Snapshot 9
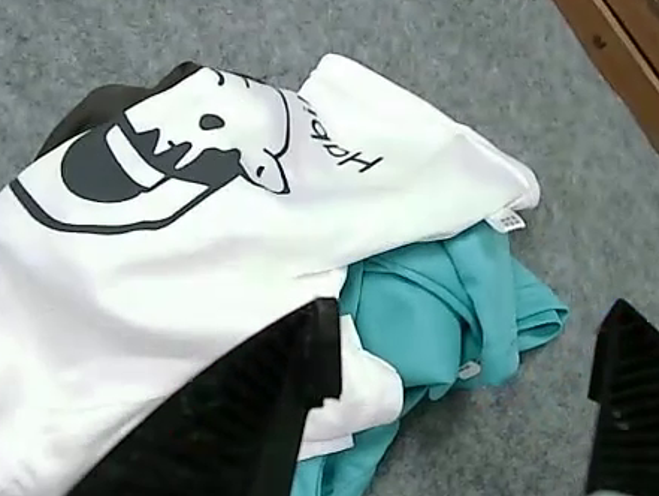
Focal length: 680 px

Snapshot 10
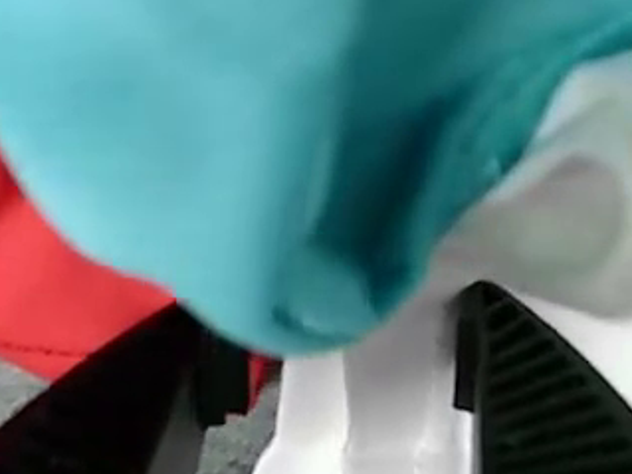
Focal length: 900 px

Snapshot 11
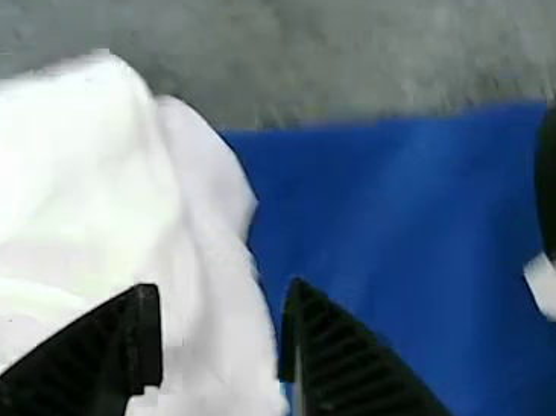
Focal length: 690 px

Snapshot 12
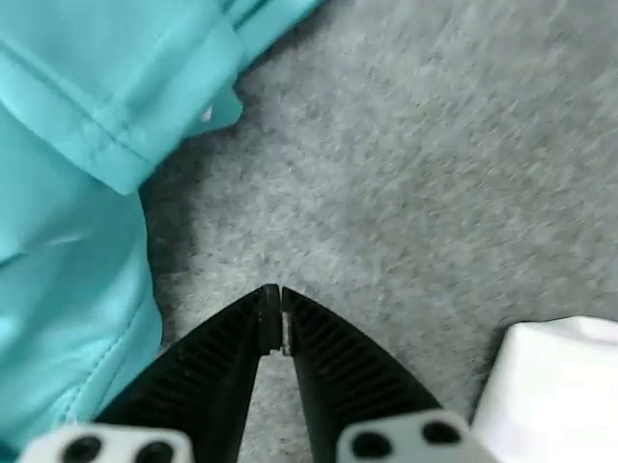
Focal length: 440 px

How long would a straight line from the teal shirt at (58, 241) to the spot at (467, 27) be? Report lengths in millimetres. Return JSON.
{"estimate_mm": 135}
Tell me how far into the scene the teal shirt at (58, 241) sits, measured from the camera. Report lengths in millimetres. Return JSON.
{"estimate_mm": 94}
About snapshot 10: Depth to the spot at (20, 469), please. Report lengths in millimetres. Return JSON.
{"estimate_mm": 92}
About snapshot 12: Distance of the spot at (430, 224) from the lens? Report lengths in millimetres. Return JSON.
{"estimate_mm": 164}
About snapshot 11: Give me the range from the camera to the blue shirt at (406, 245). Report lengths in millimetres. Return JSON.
{"estimate_mm": 249}
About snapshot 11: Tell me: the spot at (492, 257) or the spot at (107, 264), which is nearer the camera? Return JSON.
{"estimate": "spot at (107, 264)"}
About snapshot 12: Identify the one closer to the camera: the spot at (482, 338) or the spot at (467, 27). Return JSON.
{"estimate": "spot at (467, 27)"}
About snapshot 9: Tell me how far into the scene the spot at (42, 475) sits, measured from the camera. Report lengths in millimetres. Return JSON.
{"estimate_mm": 253}
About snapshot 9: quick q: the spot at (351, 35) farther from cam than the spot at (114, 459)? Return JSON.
{"estimate": true}
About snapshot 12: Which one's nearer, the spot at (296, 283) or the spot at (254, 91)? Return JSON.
{"estimate": "spot at (254, 91)"}
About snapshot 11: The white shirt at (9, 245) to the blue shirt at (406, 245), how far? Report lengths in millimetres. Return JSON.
{"estimate_mm": 134}
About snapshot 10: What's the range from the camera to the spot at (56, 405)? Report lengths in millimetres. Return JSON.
{"estimate_mm": 101}
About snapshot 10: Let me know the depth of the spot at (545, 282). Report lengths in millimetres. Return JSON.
{"estimate_mm": 124}
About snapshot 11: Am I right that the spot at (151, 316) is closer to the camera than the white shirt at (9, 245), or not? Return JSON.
{"estimate": true}
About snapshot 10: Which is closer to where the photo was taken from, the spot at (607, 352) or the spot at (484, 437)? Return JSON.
{"estimate": "spot at (484, 437)"}
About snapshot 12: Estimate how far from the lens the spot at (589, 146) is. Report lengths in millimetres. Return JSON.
{"estimate_mm": 157}
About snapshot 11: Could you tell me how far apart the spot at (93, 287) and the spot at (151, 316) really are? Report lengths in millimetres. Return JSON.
{"estimate_mm": 92}
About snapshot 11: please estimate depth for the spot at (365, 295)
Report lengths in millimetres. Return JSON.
{"estimate_mm": 240}
